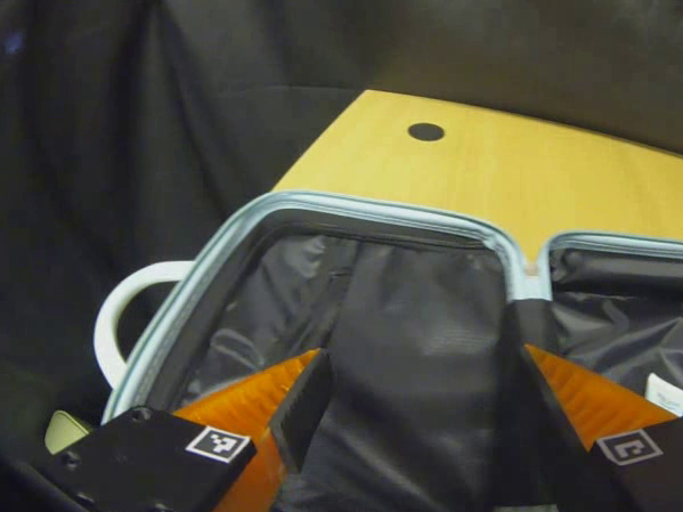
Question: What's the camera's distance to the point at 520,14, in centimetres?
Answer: 37.7

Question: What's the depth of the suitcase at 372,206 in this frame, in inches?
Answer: 11.4

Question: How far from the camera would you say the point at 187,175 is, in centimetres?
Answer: 75.2

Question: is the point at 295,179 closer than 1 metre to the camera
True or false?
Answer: true

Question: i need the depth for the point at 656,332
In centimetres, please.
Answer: 22.9

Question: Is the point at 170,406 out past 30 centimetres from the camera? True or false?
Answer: false

